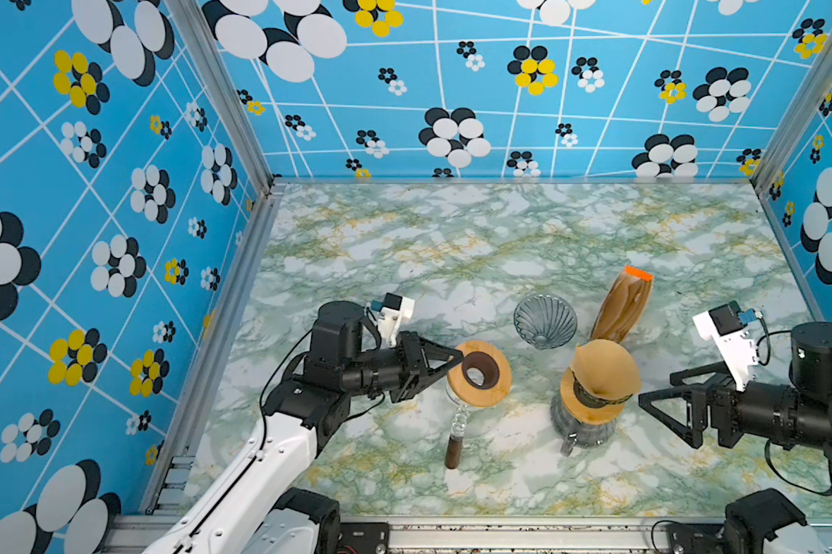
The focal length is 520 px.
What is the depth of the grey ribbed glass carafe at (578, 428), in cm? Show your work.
Physical span ≈ 9.4 cm
Opposite edges: (550, 415), (605, 441)
Apparent span = √((605 − 550)² + (441 − 415)²) = 61 px
Distance from the camera = focal length × physical span ÷ apparent span = 520 × 9.4 ÷ 61 = 80.1 cm
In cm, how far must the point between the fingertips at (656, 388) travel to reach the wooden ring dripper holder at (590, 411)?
16.5
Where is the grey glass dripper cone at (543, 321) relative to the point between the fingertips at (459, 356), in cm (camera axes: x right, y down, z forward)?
14.5, -2.0, 18.3
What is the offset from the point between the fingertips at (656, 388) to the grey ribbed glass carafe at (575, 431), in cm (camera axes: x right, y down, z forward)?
-7.5, 11.0, 14.4
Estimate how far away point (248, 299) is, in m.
1.04
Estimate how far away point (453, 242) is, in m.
1.12
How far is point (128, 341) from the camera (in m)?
0.79
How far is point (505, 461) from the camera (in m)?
0.84
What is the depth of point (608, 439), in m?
0.84
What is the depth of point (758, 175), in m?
1.24
